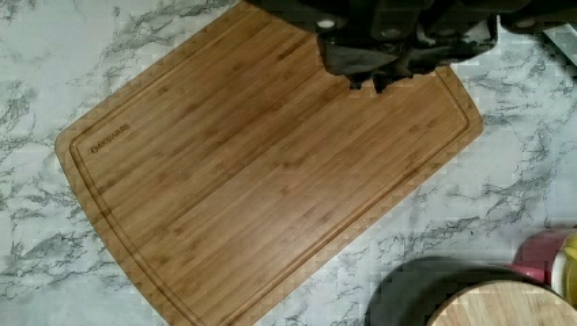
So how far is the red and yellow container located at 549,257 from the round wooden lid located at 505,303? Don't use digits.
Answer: Four inches
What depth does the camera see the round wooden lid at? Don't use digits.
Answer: Twelve inches
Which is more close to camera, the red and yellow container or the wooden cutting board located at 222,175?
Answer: The red and yellow container
